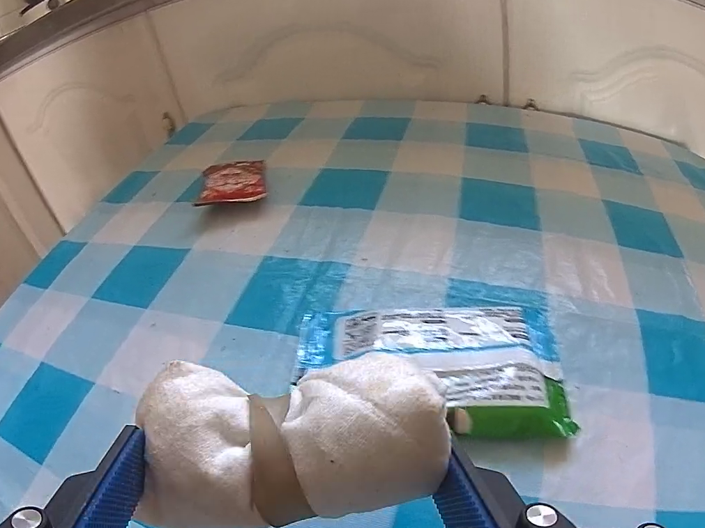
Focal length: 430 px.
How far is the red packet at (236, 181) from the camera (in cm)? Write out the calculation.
Physical span ≈ 4.9 cm
Edges: (201, 185), (266, 179)
Apparent span = √((266 - 201)² + (185 - 179)²) = 65 px
Distance from the camera = focal length × physical span / apparent span = 430 × 4.9 / 65 = 32.4 cm
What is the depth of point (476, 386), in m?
0.157
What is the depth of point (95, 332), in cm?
24.9
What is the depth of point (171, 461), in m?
0.101
